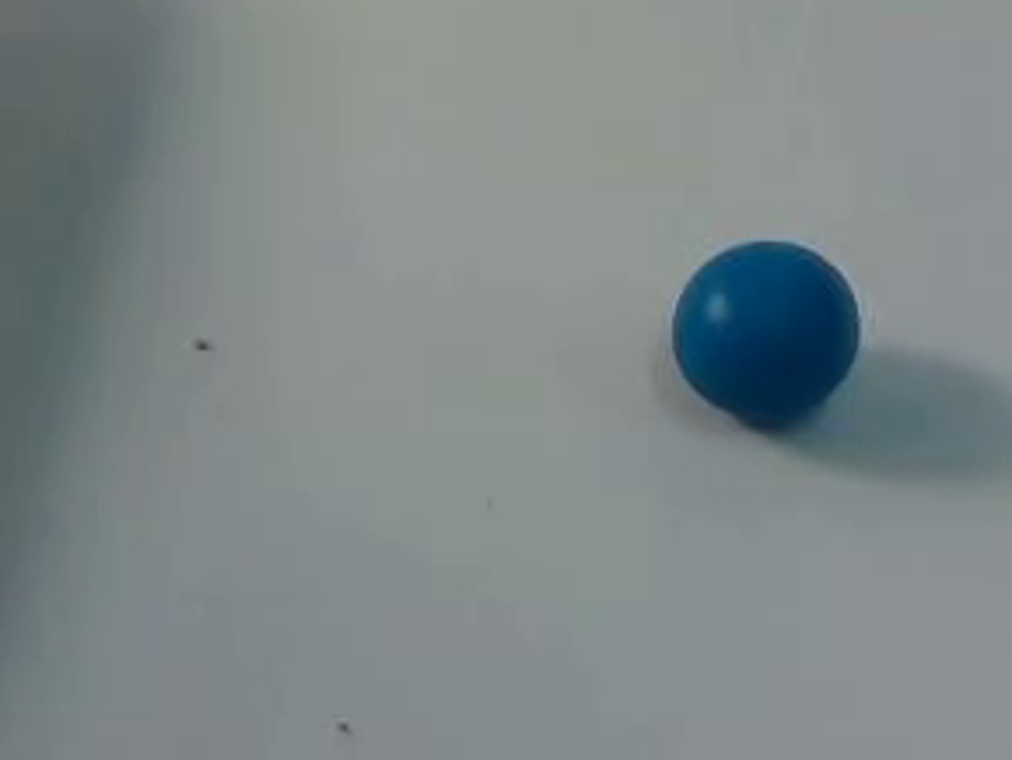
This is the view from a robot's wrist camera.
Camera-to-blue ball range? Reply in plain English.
From the lens, the blue ball is about 49.1 cm away.
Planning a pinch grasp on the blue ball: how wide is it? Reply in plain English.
The real-world width of the blue ball is close to 4.2 cm.
